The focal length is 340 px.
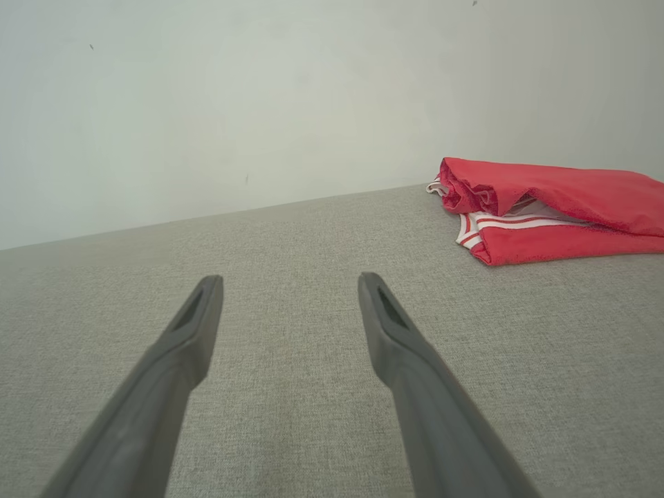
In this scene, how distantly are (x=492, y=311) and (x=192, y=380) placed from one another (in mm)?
205

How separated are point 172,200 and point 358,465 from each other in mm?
590

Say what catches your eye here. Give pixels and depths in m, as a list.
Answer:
- folded garment [575,203]: 0.282 m

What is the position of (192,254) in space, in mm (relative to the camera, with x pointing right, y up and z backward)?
(-145, -6, -344)

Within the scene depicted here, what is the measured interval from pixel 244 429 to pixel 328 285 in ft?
0.41

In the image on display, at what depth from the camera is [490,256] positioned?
0.27 m

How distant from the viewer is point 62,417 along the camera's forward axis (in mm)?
187

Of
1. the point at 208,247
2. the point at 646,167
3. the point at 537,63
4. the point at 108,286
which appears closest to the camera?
the point at 108,286

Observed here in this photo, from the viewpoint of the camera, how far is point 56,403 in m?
0.20

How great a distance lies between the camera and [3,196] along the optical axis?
1.966 feet

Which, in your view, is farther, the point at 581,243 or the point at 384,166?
the point at 384,166

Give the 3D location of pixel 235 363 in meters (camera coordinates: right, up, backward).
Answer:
(-0.062, -0.074, -0.210)

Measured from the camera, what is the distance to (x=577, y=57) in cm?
54.3

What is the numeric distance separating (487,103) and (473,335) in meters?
0.48

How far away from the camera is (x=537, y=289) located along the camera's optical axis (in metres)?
0.24

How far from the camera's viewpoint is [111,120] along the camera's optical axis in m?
0.55

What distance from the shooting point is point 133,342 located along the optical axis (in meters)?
0.23

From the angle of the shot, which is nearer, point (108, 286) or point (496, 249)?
point (496, 249)
